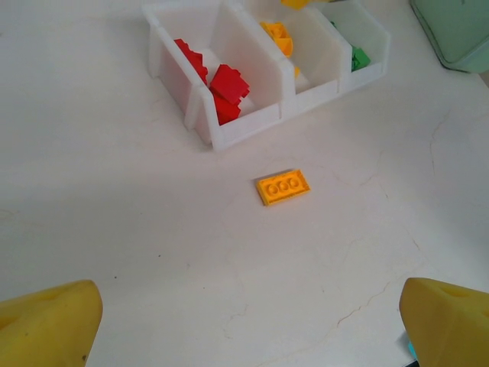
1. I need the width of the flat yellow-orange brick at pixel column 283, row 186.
It's about 3 centimetres across.
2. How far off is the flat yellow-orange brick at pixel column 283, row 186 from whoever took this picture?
37 centimetres.
